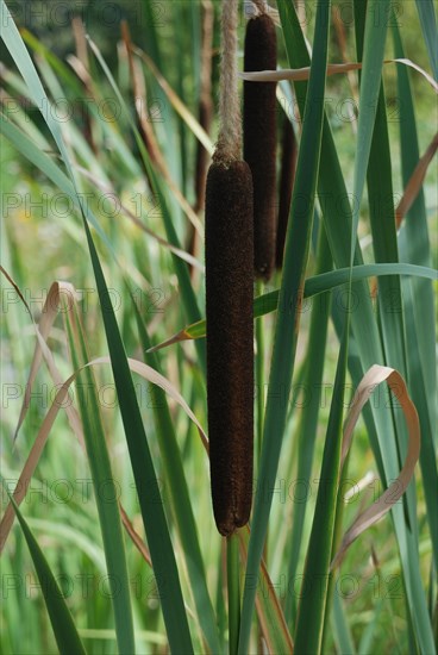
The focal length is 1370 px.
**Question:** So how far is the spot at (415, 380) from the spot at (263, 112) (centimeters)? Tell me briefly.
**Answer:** About 18.1 cm.

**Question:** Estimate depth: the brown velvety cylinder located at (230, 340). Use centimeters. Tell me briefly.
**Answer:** 66.8 cm, roughly.

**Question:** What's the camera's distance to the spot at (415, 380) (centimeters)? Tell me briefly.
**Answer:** 80.8 cm.

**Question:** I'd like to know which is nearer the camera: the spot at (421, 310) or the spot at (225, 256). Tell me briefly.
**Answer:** The spot at (225, 256).

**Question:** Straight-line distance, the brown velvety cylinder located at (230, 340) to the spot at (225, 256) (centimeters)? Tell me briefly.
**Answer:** About 4.1 cm, straight-line.

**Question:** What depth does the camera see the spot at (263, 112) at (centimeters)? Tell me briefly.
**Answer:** Roughly 79.3 cm.

